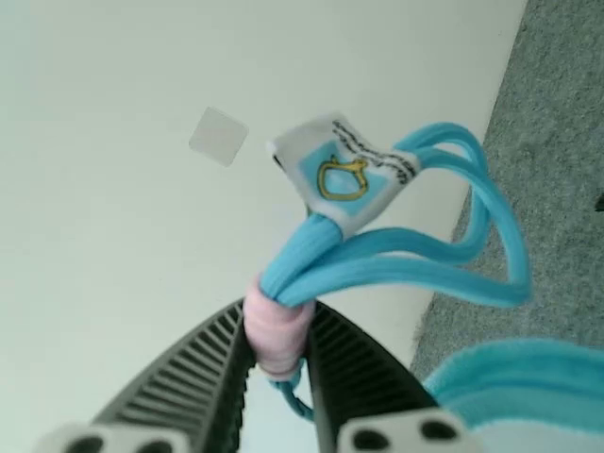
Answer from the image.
Query: How far does the spot at (113, 75) lie from the point of view of this shot?
[A] 0.955 m [B] 0.508 m
Result: [B] 0.508 m
Query: Kindly provide the distance between the spot at (499, 320) and the spot at (182, 267).
[A] 0.378 m [B] 0.591 m
Result: [A] 0.378 m
Query: Does the spot at (46, 396) sit beyond the 0.2 m mark from the camera?
[A] Yes [B] No
Result: [A] Yes
Query: Give the depth of the spot at (46, 151) relative to the camera.
[A] 1.930 m [B] 0.981 m [C] 0.253 m [D] 0.499 m
Result: [D] 0.499 m
Query: please estimate depth for the spot at (379, 194)
[A] 0.203 m [B] 0.099 m
Result: [B] 0.099 m
Query: need distance the spot at (113, 75) to the spot at (46, 151)
[A] 0.182 m [B] 0.119 m [C] 0.278 m
Result: [B] 0.119 m
Query: Q: distance between the spot at (46, 396) and the spot at (133, 343)?
[A] 0.058 m [B] 0.082 m [C] 0.118 m [D] 0.168 m
Result: [C] 0.118 m
Query: Taking 1 m as the threshold, is the spot at (182, 267) beyond it from the camera?
[A] Yes [B] No
Result: [B] No
